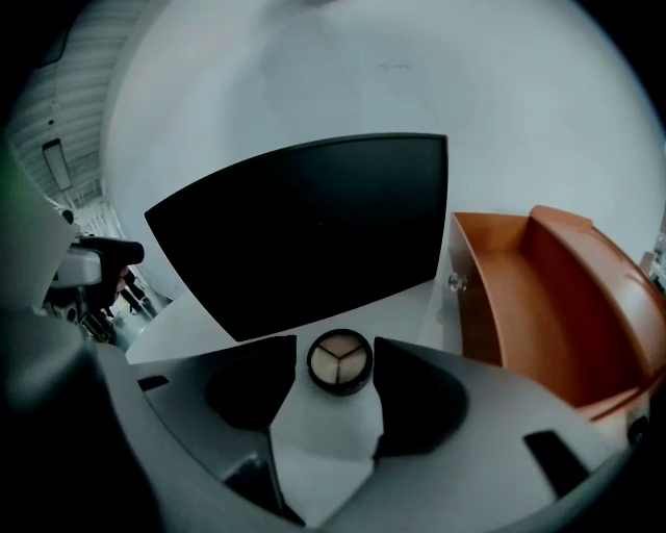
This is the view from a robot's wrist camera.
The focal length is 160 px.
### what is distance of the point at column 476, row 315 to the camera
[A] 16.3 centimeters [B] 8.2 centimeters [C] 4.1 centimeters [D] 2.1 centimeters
[B]

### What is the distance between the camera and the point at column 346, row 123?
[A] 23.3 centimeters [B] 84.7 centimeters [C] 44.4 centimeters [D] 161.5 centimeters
[A]

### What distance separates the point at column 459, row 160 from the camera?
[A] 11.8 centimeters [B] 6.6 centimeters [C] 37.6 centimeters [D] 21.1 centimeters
[D]

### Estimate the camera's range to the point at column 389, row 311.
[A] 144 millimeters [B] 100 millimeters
[A]

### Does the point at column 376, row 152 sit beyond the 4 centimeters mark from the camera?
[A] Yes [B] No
[A]

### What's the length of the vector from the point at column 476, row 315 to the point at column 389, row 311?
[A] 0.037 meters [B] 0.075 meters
[B]

